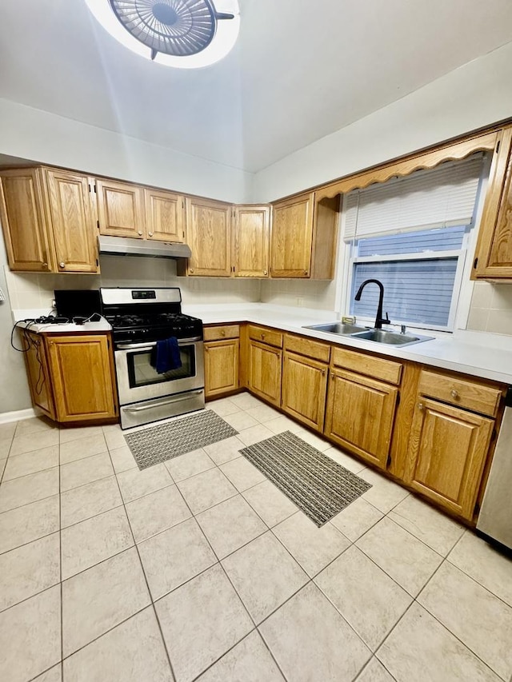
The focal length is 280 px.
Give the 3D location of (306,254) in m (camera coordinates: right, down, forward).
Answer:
(0.49, -0.83, 2.69)

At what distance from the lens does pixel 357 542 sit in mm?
1456

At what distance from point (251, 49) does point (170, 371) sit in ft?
7.64

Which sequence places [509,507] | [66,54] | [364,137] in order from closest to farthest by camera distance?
[509,507], [66,54], [364,137]

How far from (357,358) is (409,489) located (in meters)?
0.90

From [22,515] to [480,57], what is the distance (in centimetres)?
359

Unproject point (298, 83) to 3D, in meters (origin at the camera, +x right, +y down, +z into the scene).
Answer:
(0.27, -1.66, 1.79)

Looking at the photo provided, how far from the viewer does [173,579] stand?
126 cm

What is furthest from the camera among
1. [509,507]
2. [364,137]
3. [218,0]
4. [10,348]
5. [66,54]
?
[10,348]

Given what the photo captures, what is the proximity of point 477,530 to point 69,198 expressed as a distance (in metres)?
3.60

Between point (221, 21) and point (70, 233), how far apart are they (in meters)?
1.86

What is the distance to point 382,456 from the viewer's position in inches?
74.0

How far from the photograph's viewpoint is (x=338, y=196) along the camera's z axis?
2.69 meters

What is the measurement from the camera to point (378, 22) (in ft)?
4.45

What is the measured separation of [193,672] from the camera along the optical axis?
96 cm

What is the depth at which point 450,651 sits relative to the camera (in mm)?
1034

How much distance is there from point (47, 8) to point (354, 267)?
8.29 feet

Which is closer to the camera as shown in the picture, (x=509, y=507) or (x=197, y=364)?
(x=509, y=507)

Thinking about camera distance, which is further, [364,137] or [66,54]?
[364,137]

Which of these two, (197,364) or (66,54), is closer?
(66,54)

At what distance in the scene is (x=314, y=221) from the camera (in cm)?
260

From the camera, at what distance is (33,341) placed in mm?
2326

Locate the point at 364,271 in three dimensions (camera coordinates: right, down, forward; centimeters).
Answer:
(103, -66, 264)
